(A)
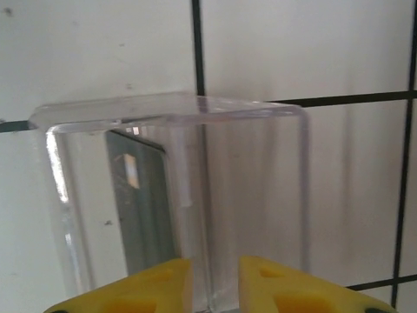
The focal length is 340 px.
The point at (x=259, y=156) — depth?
~153 millimetres

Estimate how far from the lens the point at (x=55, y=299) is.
~152 millimetres

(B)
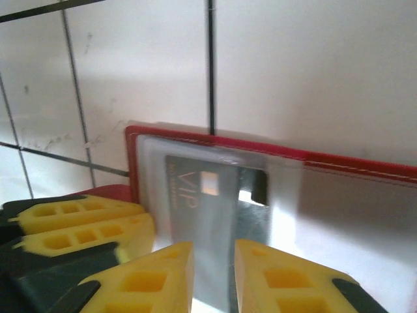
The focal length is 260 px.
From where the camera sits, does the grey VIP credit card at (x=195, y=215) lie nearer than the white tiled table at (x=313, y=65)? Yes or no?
No

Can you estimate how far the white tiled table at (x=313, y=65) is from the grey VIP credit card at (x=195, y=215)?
~86 millimetres

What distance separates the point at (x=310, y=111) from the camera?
~99 millimetres

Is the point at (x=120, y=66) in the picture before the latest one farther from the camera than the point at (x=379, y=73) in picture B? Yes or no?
Yes

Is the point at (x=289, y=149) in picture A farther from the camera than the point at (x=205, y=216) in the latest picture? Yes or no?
Yes

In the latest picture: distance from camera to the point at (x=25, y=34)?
~175 millimetres

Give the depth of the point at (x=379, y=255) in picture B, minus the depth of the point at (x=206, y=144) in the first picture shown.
-50 millimetres

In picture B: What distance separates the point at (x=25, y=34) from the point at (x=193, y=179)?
~160 millimetres

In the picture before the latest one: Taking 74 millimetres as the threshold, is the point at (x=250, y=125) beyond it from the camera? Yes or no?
Yes

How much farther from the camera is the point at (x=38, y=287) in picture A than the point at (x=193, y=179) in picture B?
23 millimetres

